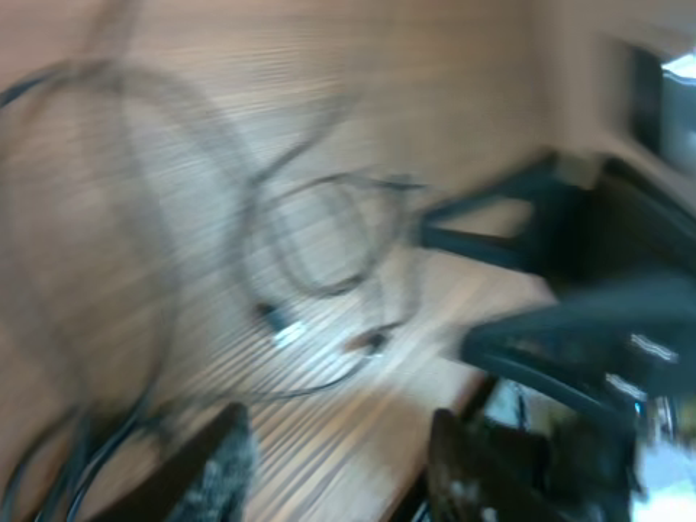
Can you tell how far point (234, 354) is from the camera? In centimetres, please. About 28 cm
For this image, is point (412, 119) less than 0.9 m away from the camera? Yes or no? Yes
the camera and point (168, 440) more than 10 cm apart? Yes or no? Yes
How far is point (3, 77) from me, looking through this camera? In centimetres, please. About 19 cm
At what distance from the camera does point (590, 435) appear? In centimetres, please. About 42 cm
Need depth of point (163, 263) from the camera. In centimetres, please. About 24 cm
